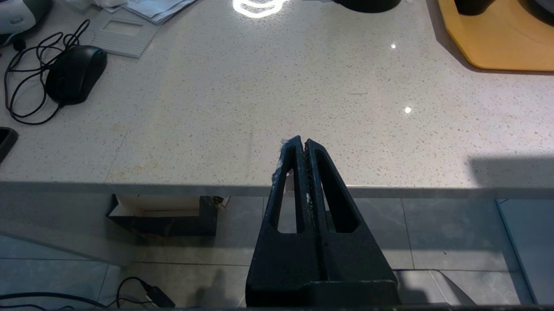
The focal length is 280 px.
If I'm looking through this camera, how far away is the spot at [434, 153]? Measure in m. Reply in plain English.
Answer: The distance from the camera to the spot at [434, 153] is 0.380 metres.
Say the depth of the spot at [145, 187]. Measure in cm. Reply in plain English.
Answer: From the lens, the spot at [145, 187] is about 36.6 centimetres away.
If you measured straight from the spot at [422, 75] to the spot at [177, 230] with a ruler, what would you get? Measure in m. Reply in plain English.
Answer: The actual distance between the spot at [422, 75] and the spot at [177, 230] is close to 1.005 metres.
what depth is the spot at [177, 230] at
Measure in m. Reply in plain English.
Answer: The spot at [177, 230] lies at roughly 1.110 metres from the camera.
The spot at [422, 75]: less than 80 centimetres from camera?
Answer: yes
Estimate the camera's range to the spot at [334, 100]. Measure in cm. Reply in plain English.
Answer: From where the picture was taken, the spot at [334, 100] is about 42.6 centimetres away.
